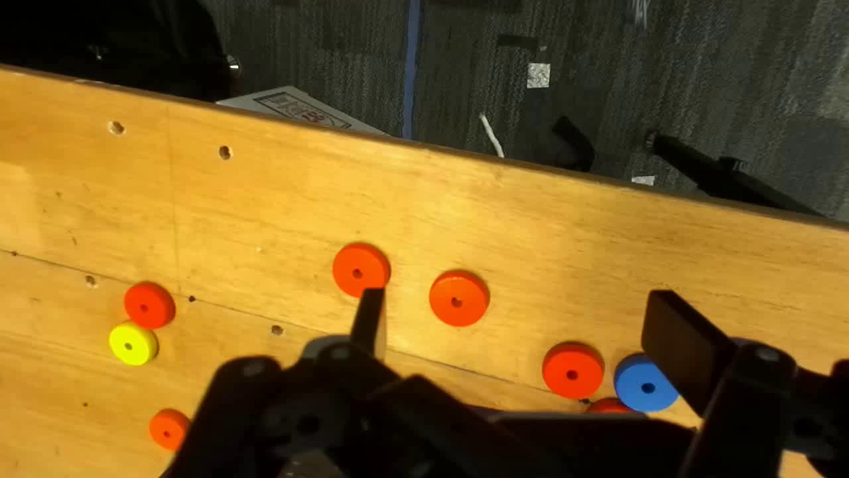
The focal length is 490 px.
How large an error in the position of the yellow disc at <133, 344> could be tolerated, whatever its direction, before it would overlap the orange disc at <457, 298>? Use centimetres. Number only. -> 23.4
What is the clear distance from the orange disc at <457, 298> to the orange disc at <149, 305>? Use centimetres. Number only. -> 20.6
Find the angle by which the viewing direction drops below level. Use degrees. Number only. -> 66
